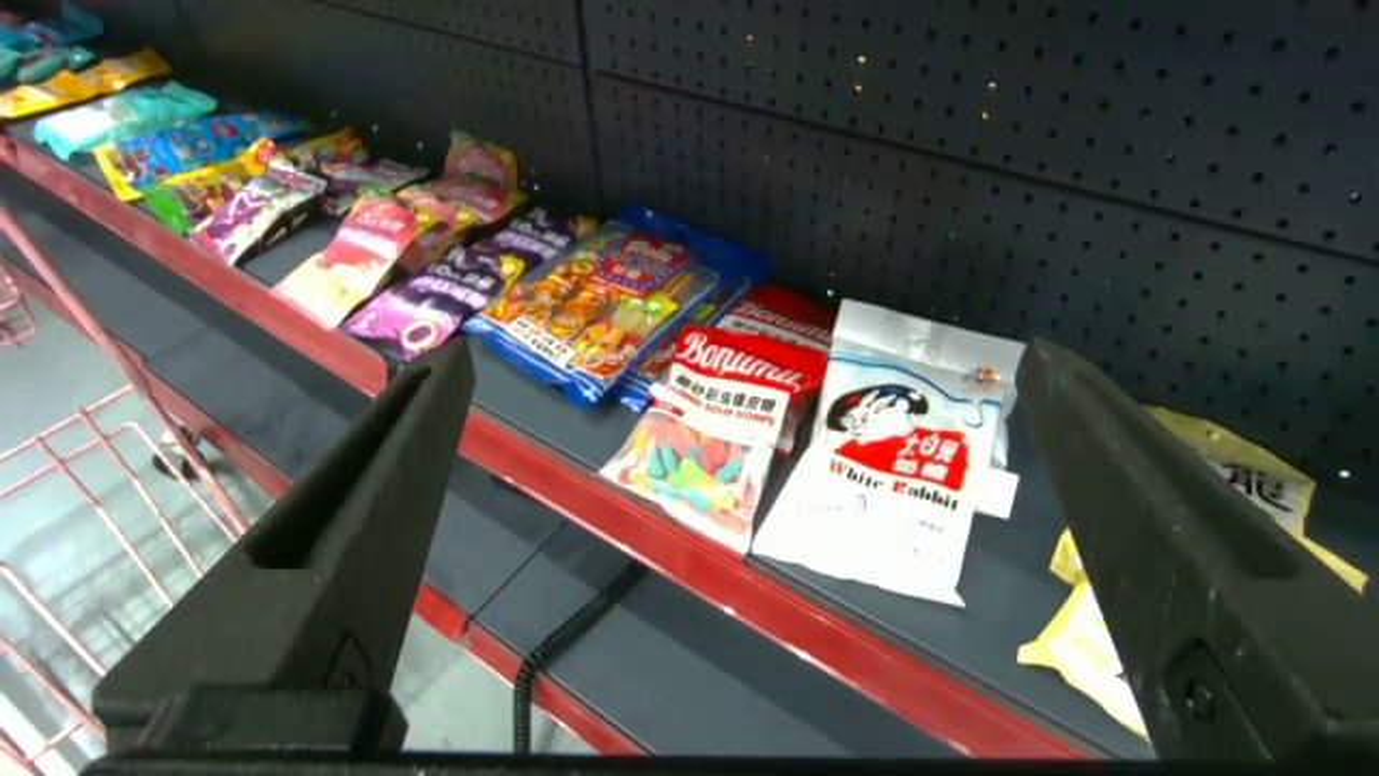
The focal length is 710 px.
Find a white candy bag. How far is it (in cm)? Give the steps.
Location: (869, 520)
Edges: (815, 427), (995, 479)
Span in pixels = sqrt((995 - 815)^2 + (479 - 427)^2) = 187 px
Actual span: about 13.0 cm
Depth = focal length * actual span / span in pixels = 710 * 13.0 / 187 = 49.4 cm
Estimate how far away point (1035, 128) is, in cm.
50.8
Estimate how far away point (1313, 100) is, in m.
0.419
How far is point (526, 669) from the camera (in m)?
0.849
